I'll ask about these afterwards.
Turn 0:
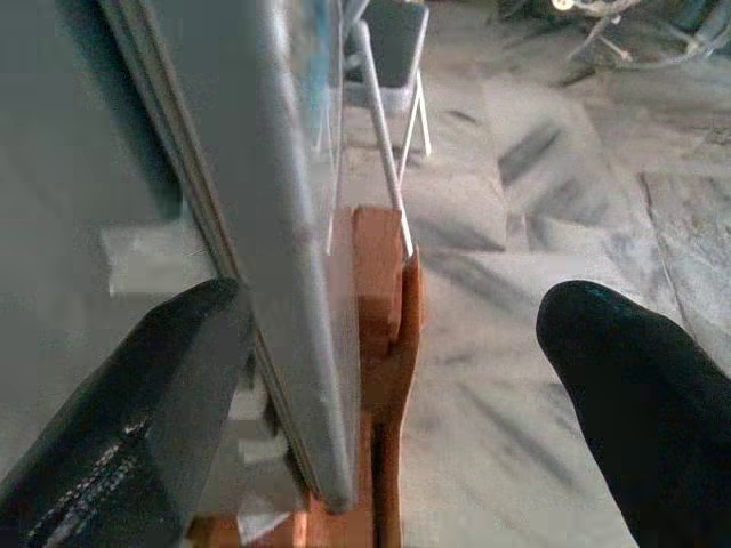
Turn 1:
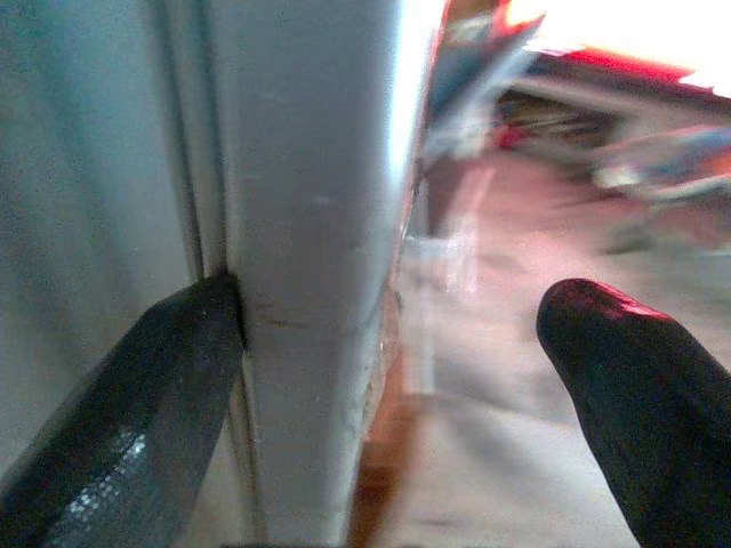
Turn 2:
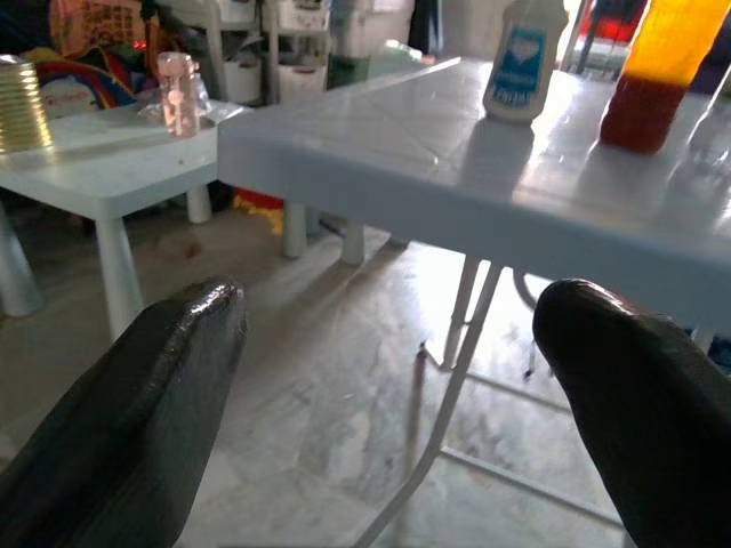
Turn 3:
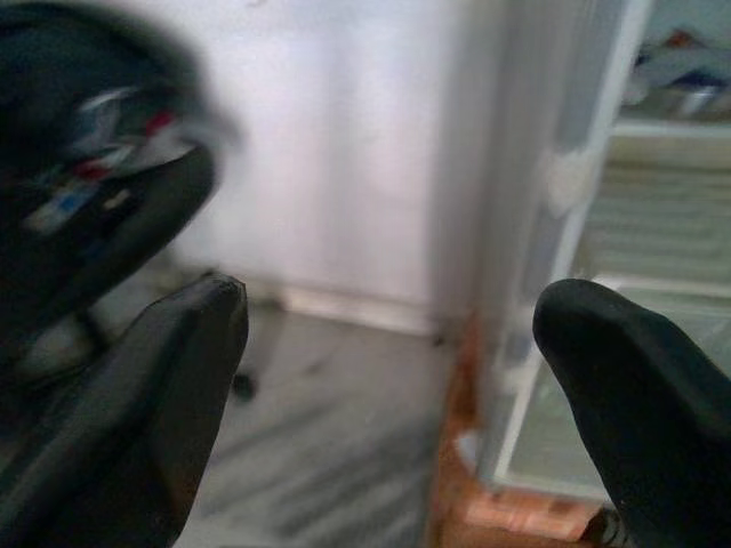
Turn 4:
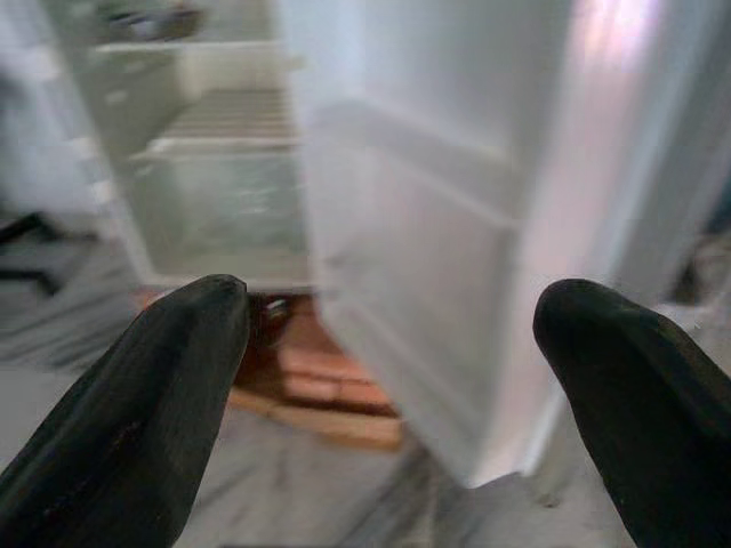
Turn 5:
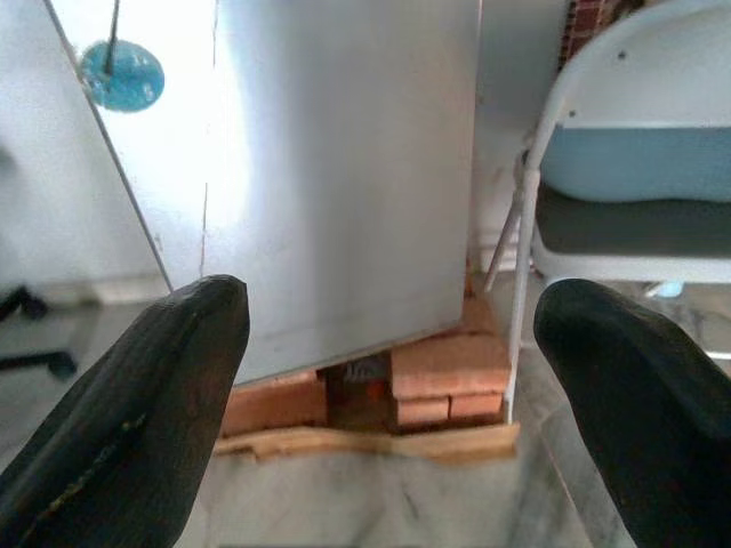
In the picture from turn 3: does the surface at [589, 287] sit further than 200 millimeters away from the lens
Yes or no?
no

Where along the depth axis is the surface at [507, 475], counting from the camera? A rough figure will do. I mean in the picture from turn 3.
552 millimeters

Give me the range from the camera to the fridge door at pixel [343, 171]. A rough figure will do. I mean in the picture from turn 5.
611 millimeters

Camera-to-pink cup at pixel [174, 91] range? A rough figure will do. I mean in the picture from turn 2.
1134 millimeters

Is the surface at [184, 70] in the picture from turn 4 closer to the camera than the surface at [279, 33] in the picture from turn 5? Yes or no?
no

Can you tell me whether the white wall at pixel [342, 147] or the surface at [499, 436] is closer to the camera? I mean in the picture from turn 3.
the surface at [499, 436]

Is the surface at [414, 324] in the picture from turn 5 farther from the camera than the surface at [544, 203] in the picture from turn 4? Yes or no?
yes

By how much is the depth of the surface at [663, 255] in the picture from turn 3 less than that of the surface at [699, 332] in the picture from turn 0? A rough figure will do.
476 millimeters

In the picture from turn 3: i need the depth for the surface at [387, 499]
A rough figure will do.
786 millimeters

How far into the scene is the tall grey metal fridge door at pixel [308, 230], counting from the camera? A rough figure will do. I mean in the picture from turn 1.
77 millimeters

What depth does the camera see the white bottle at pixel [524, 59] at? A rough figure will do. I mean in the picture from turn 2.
438 millimeters

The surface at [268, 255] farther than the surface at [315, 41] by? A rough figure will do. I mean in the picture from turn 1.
21 millimeters

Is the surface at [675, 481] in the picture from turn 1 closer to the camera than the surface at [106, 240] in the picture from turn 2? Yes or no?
yes

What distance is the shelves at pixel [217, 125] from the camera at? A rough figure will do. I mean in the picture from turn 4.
829 millimeters

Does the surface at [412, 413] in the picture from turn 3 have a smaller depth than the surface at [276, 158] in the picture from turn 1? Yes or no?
no

